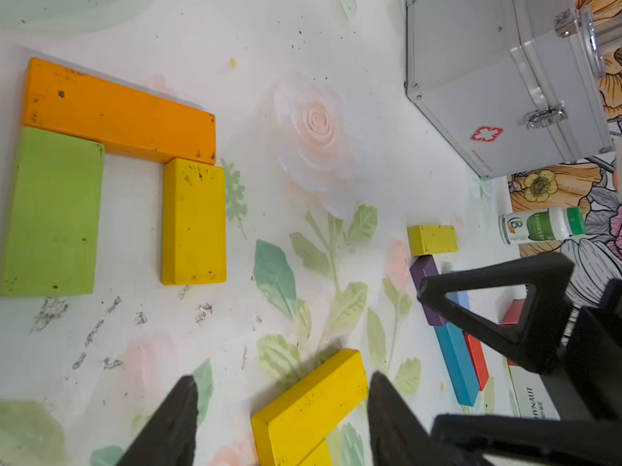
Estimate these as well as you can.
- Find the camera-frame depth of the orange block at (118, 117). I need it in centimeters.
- 15.9cm.
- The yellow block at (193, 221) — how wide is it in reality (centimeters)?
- 3.2cm.
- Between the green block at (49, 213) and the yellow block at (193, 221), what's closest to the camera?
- The green block.
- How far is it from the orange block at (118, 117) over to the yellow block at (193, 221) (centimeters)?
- 5.7cm.
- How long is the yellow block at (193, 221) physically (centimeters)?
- 5.9cm.
